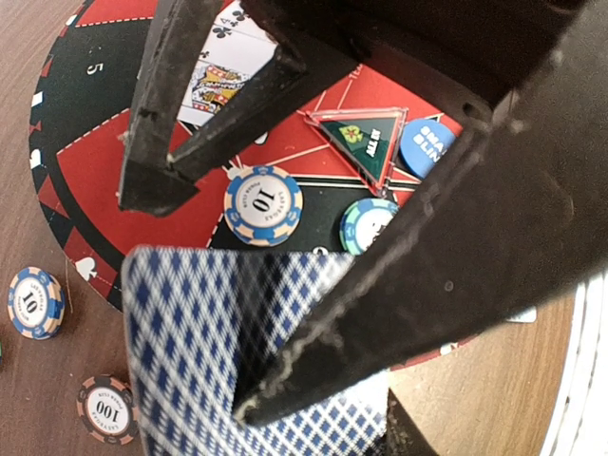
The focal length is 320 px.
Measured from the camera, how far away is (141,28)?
7.59 inches

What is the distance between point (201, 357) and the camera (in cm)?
4.2

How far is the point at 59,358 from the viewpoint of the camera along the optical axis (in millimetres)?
138

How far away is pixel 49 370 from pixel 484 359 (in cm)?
26.9

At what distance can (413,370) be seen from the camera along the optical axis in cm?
16.6

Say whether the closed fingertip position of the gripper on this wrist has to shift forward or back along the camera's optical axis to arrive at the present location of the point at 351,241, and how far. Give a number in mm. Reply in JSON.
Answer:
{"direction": "forward", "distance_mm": 72}

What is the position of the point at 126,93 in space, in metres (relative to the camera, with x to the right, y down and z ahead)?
(-0.127, -0.098, 0.178)

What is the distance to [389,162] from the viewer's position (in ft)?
0.613

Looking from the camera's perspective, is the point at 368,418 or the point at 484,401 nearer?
the point at 368,418

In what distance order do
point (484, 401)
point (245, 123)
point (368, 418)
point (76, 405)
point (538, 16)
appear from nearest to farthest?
point (538, 16) < point (368, 418) < point (245, 123) < point (76, 405) < point (484, 401)

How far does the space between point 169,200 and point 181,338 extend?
0.055 meters

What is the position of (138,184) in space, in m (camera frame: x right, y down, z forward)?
(-0.045, -0.014, 0.073)

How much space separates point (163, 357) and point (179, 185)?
2.24 inches

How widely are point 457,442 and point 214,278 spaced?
19.8cm

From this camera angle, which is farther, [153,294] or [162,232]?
[162,232]

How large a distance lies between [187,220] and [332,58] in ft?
0.387

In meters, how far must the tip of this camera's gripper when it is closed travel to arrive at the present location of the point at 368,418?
0.034

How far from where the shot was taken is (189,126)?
178 mm

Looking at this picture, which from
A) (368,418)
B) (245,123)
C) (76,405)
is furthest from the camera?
(76,405)

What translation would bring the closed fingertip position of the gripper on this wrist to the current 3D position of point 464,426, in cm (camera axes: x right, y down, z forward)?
(9.4, 6.5, 6.9)

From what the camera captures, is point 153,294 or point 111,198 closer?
point 153,294

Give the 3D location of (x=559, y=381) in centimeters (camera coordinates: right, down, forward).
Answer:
(18.7, 10.9, 17.7)

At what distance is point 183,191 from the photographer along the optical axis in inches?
3.34

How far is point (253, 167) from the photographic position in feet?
0.536

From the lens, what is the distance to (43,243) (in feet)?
0.496

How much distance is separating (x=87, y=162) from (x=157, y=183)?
13.8 cm

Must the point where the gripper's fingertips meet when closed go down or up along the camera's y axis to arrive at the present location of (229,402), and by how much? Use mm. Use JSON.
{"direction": "up", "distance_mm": 27}
